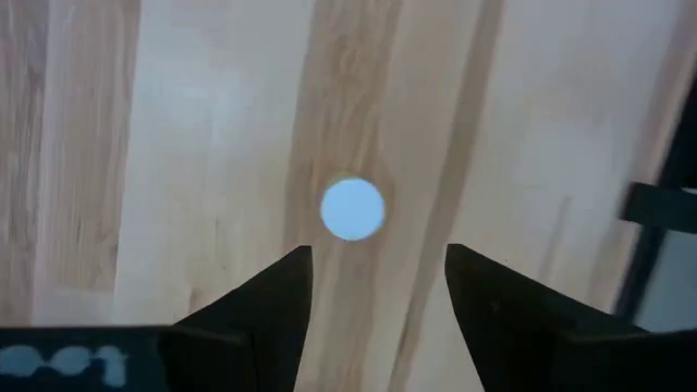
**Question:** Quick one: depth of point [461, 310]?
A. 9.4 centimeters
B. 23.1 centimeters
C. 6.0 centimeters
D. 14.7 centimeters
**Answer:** A

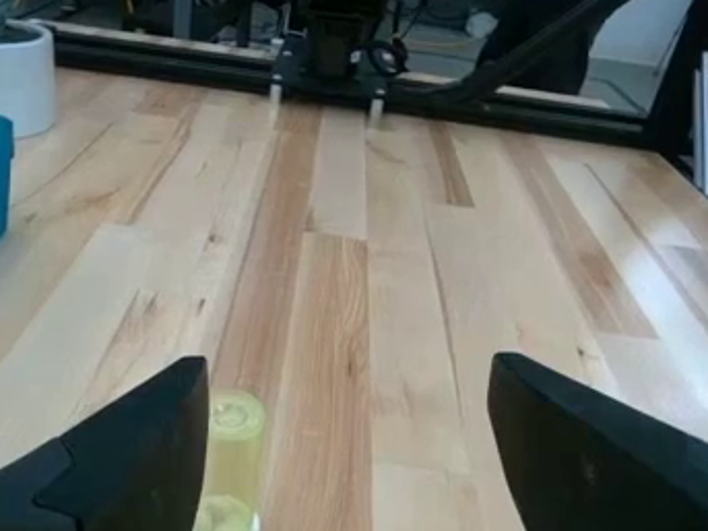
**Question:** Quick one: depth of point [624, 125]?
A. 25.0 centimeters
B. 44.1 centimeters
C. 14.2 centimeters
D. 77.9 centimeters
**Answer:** D

